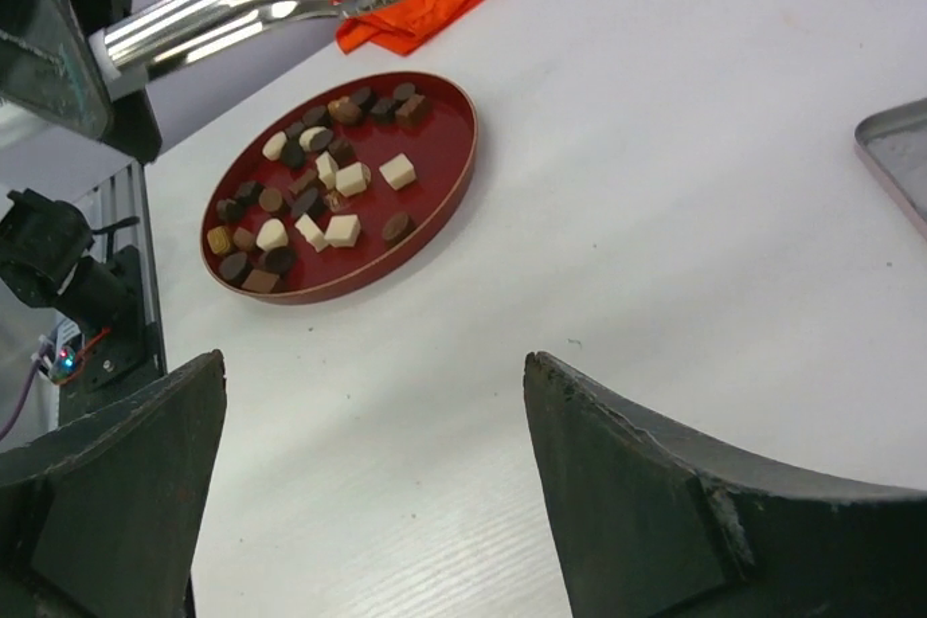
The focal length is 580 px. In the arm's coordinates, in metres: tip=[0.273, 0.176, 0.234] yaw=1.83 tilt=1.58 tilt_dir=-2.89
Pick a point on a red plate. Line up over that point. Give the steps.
Red plate: at (457, 147)
Going straight down, the gripper lands at: (539, 577)
Error right in the picture ≈ -0.008 m
Error up in the picture ≈ 0.372 m
Picture right, in the arm's axes = (cos(yaw), sin(yaw)) = (cos(1.83), sin(1.83)) = (-0.256, 0.967)
Picture up, in the arm's axes = (-sin(yaw), cos(yaw)) = (-0.967, -0.256)
Move = error right × picture right + error up × picture up = -0.008 × (-0.256, 0.967) + 0.372 × (-0.967, -0.256) = (-0.358, -0.103) m
Target = tip + move = (0.273, 0.176) + (-0.358, -0.103) = (-0.085, 0.073) m
Distance to move = √((-0.358)² + (-0.103)²) = 0.373 m
Lined up to begin with (within 0.02 m)? 0.373 ≥ 0.02, so no
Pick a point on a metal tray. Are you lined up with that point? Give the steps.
Metal tray: at (914, 147)
Going straight down, the gripper lands at: (539, 577)
Error right in the picture ≈ 0.274 m
Error up in the picture ≈ 0.219 m
Picture right, in the arm's axes = (cos(yaw), sin(yaw)) = (cos(1.83), sin(1.83)) = (-0.256, 0.967)
Picture up, in the arm's axes = (-sin(yaw), cos(yaw)) = (-0.967, -0.256)
Move = error right × picture right + error up × picture up = 0.274 × (-0.256, 0.967) + 0.219 × (-0.967, -0.256) = (-0.282, 0.209) m
Target = tip + move = (0.273, 0.176) + (-0.282, 0.209) = (-0.009, 0.385) m
Distance to move = √((-0.282)² + 0.209²) = 0.351 m
Lined up (within 0.02 m)? 0.351 ≥ 0.02, so no
